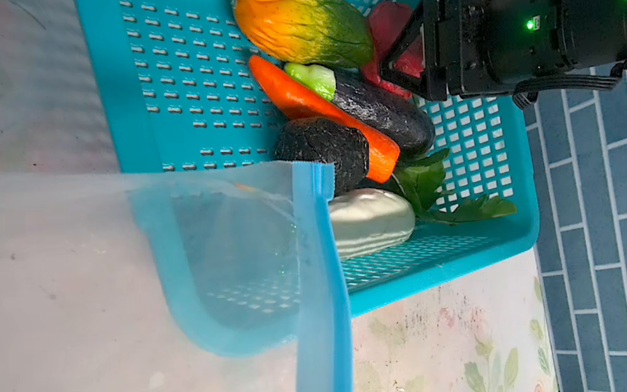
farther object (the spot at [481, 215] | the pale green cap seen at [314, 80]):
the spot at [481, 215]
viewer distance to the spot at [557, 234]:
64.4cm
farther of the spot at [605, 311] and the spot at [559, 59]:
the spot at [605, 311]
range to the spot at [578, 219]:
62.1cm
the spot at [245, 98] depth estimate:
35.2cm
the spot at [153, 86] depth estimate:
31.3cm
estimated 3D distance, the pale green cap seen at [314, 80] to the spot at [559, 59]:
16.8cm
